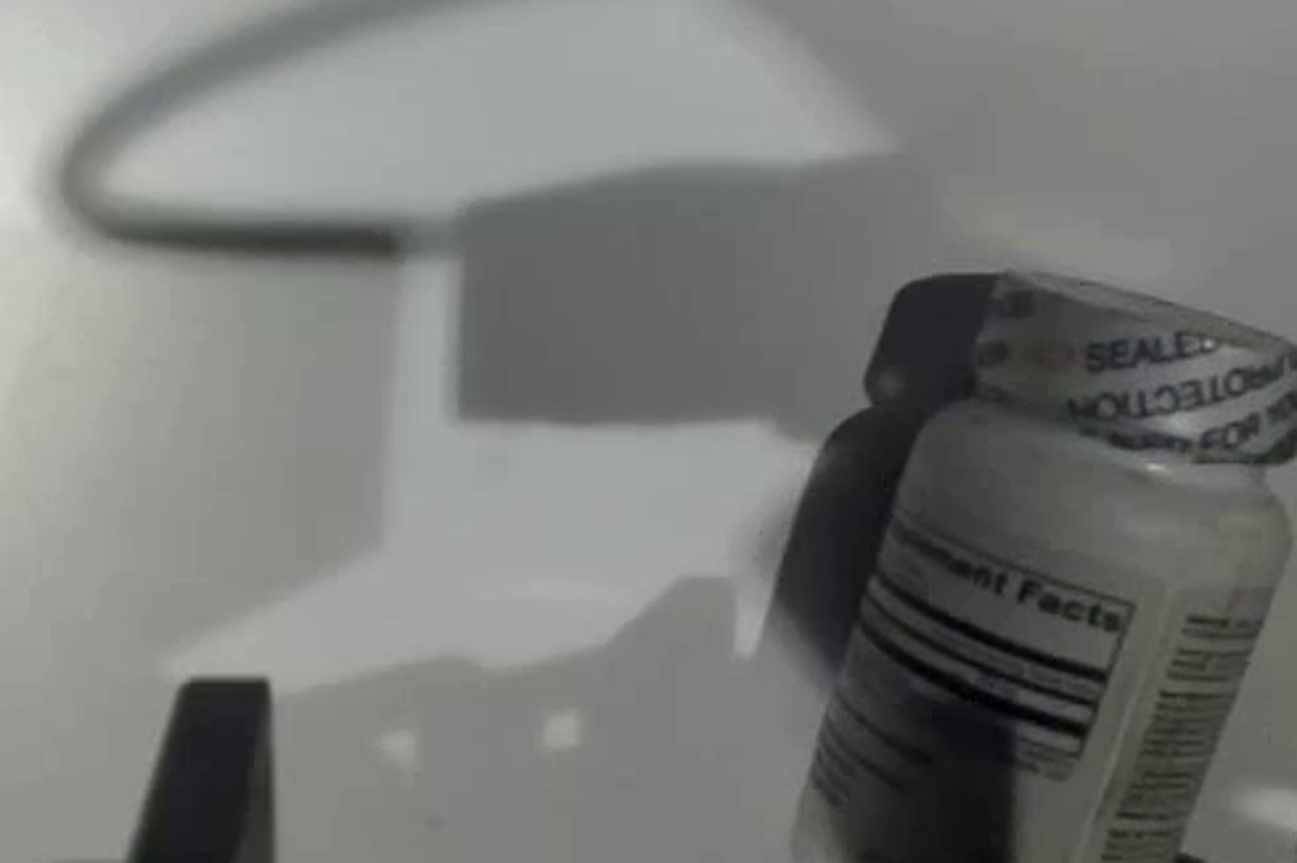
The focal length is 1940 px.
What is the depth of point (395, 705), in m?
0.274
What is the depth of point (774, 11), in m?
0.249
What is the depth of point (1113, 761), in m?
0.227
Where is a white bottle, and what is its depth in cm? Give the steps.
Position in the image: (1065, 607)
Edge pixels: (874, 577), (1231, 695)
Apparent span = √((1231 - 874)² + (695 - 577)²) = 376 px
True span ≈ 4.3 cm
Distance from the camera = focal length · true span / apparent span = 1940 · 4.3 / 376 = 22.2 cm
